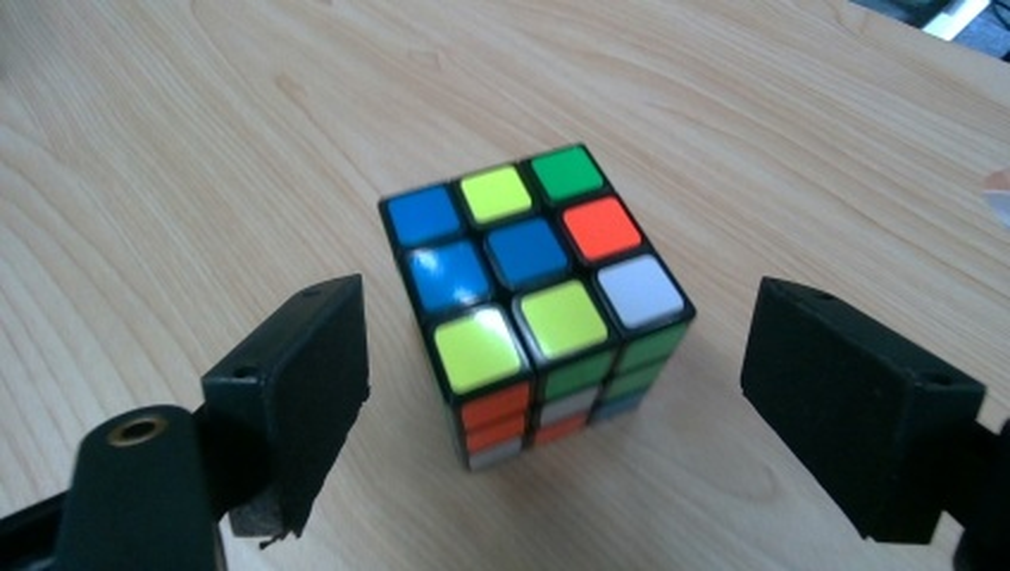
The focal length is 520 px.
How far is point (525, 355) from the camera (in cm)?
10.2
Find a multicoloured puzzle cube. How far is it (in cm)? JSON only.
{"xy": [556, 310], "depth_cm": 10.7}
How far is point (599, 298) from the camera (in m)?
0.109
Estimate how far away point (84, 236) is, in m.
0.190
